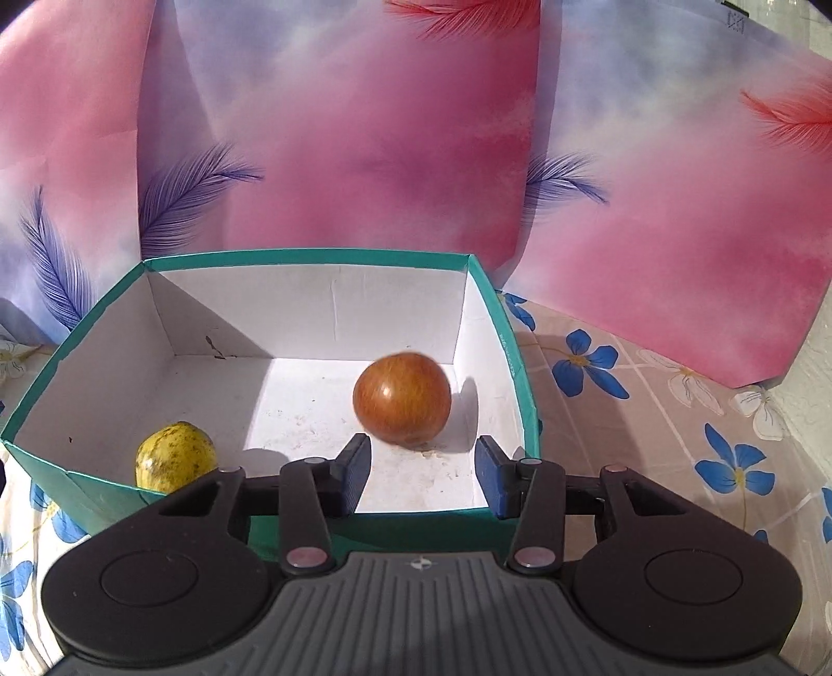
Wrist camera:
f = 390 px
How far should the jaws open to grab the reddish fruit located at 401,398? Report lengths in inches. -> Somewhere near 2.6 inches.
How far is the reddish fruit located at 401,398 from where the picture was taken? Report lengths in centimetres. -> It's roughly 23.9 centimetres from the lens.
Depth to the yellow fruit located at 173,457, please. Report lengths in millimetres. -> 186 millimetres or so.
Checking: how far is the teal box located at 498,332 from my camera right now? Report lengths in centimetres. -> That's 22.4 centimetres.
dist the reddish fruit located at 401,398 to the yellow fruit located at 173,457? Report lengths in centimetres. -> The distance is about 14.5 centimetres.
